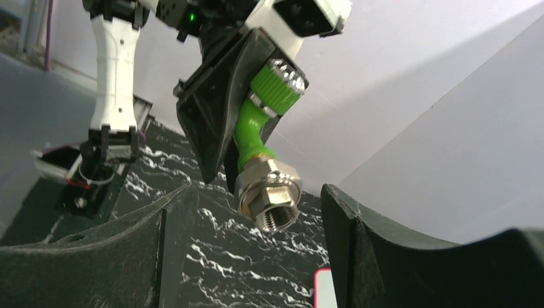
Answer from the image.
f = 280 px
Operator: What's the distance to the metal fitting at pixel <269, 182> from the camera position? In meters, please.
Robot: 0.154 m
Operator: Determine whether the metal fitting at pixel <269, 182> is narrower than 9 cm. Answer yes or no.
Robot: yes
